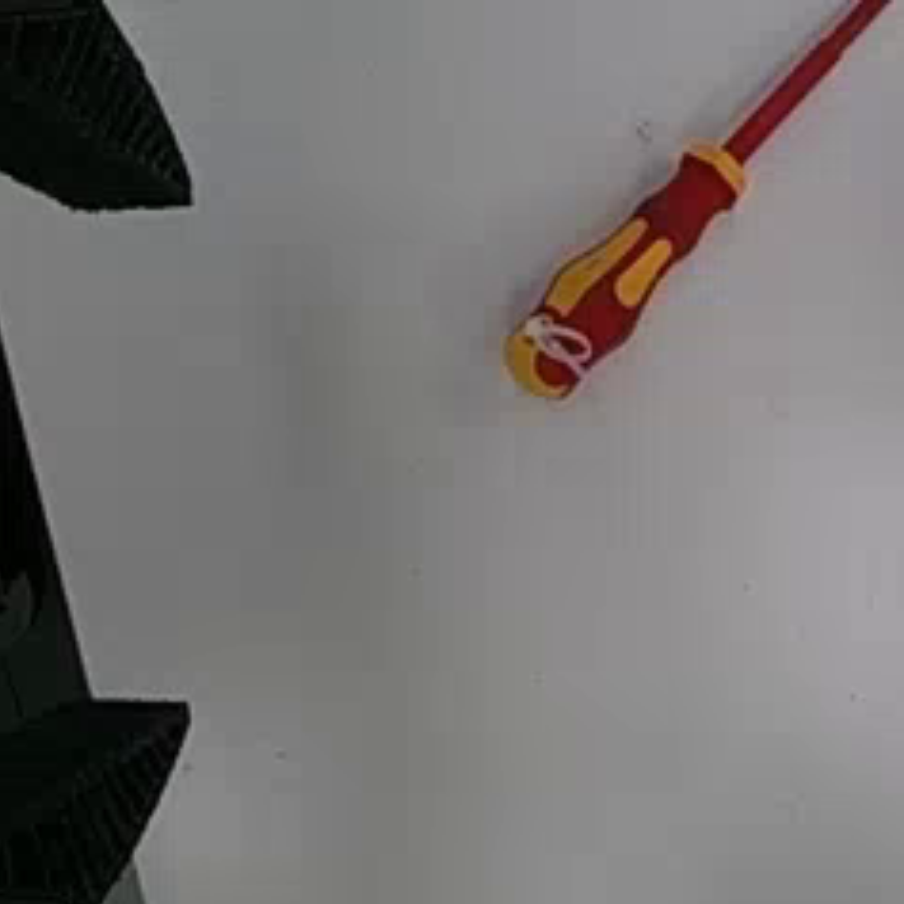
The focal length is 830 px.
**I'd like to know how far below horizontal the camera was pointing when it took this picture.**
70°.

